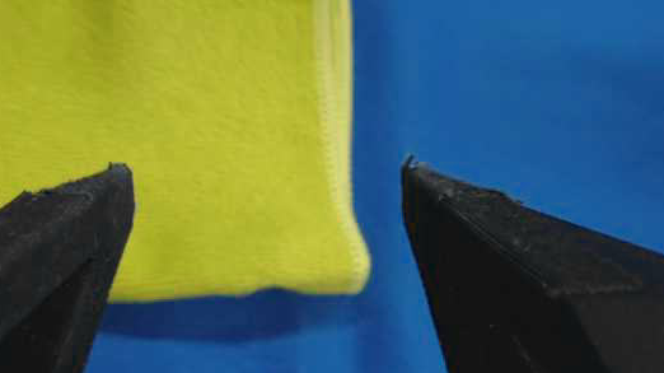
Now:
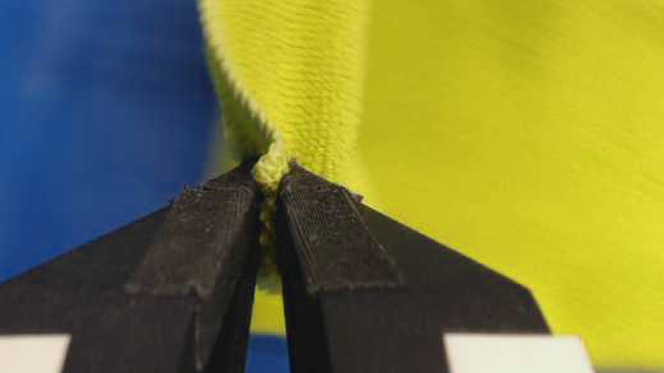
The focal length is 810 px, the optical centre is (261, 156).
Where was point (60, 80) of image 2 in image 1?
out of view
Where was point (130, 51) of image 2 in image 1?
out of view
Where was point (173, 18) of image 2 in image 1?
out of view
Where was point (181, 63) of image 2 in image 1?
out of view
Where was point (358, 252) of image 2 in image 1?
on the gripper
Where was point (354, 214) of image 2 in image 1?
on the gripper
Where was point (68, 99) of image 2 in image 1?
out of view
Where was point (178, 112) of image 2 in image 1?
out of view
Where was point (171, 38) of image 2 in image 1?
out of view
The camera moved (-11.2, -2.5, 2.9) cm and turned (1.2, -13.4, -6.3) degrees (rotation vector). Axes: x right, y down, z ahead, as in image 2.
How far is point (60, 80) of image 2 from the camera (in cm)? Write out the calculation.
Same point in image 1: out of view, so can't triangulate
Estimated depth ≈ 26.4 cm
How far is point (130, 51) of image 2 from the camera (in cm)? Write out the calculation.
Same point in image 1: out of view, so can't triangulate
Estimated depth ≈ 26.6 cm
